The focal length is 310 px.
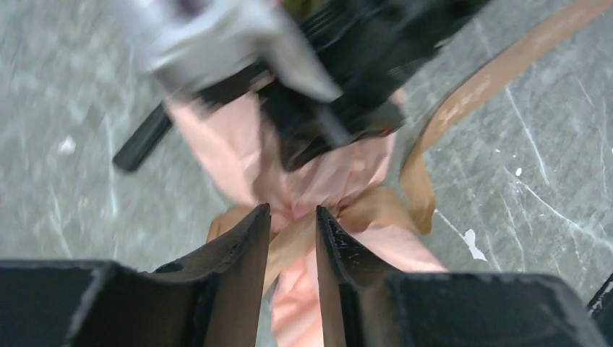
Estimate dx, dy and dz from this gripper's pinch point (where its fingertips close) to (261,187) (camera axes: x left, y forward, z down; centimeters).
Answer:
(2.7, 8.6, -0.8)

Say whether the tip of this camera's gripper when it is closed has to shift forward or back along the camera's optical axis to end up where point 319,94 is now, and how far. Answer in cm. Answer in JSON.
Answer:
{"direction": "back", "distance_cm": 1.9}

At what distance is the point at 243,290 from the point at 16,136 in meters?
0.280

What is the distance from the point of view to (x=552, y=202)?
0.295m

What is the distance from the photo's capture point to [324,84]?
0.426 ft

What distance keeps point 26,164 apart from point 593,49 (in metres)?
0.529

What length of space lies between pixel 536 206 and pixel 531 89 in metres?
0.113

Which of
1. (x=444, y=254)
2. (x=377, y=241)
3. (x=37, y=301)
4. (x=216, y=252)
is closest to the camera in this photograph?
(x=37, y=301)

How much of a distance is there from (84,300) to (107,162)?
0.867 ft

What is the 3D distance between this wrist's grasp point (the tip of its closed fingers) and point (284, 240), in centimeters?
7.3

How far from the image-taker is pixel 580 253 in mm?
295

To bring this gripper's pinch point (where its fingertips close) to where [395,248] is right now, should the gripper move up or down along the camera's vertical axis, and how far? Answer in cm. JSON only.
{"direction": "down", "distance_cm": 3.3}

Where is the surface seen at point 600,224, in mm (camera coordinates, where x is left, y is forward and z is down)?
(-285, 299, 47)

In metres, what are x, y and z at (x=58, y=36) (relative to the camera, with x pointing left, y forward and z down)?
(0.206, 0.256, -0.115)

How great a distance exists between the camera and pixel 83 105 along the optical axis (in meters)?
0.255

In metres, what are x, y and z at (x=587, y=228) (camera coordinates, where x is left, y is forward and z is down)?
(-0.271, 0.297, 0.051)

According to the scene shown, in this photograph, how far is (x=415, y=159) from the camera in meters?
0.282

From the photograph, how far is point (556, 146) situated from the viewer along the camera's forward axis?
0.982ft

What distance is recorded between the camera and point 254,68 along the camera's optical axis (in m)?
0.104

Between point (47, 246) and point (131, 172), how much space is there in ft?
0.284

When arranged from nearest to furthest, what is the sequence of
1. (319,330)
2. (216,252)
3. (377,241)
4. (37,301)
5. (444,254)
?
(37,301), (216,252), (377,241), (319,330), (444,254)

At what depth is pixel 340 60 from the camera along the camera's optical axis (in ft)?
0.469

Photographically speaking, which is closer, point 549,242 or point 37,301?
point 37,301

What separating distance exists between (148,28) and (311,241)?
0.573 feet

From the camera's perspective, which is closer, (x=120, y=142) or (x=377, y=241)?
(x=377, y=241)

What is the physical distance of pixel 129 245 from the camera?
25.2cm

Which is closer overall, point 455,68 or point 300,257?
point 300,257
